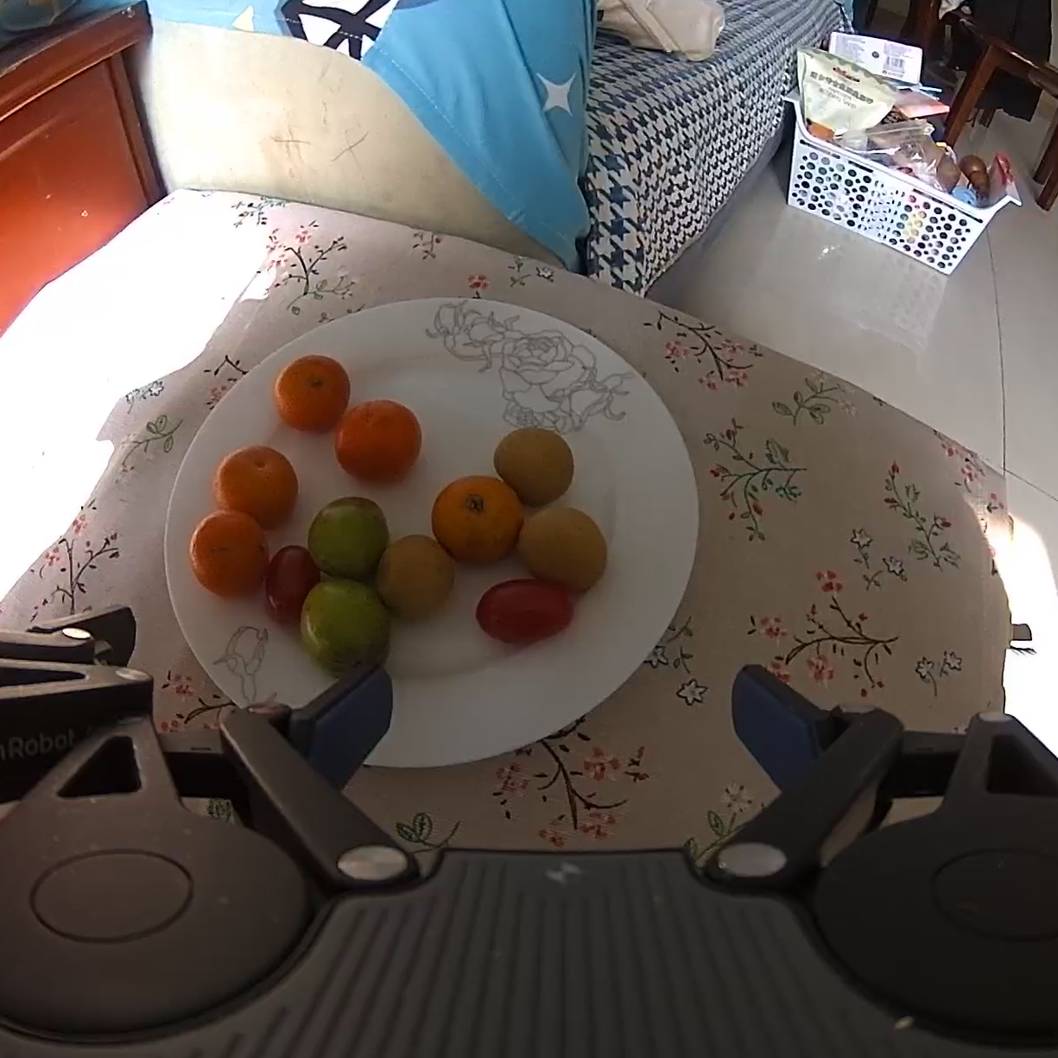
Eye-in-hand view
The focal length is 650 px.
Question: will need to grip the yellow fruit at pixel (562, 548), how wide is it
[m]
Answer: 0.03 m wide.

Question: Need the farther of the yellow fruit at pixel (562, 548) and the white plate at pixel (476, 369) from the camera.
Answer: The white plate is the farther one.

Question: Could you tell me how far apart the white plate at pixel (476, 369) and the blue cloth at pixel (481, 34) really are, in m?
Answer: It's about 0.16 m.

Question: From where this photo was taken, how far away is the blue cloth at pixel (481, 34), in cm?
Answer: Its depth is about 23 cm.

